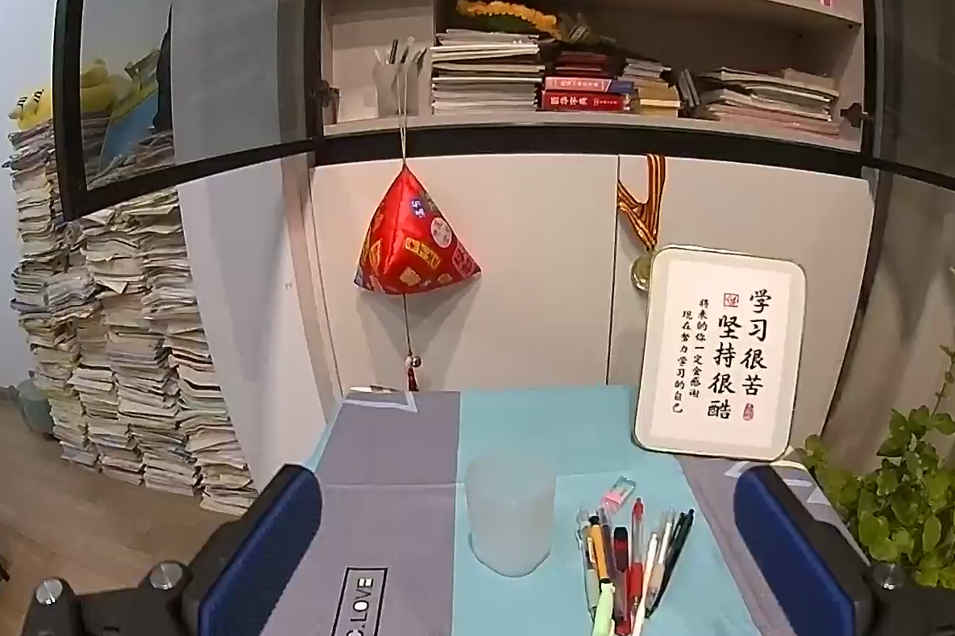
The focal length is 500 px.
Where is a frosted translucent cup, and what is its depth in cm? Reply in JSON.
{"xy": [506, 487], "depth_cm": 40.4}
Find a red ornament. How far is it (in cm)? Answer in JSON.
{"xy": [412, 251], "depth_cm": 67.1}
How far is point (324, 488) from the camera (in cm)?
48.7
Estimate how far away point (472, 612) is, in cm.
36.1
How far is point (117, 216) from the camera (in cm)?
76.9
